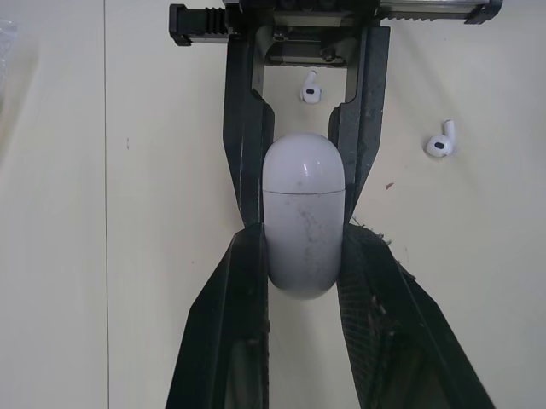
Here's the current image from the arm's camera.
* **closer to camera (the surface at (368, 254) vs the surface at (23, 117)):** The surface at (368, 254).
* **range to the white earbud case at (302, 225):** 0.080 m.
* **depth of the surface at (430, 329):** 0.061 m.
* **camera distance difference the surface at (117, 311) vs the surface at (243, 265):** 0.169 m.
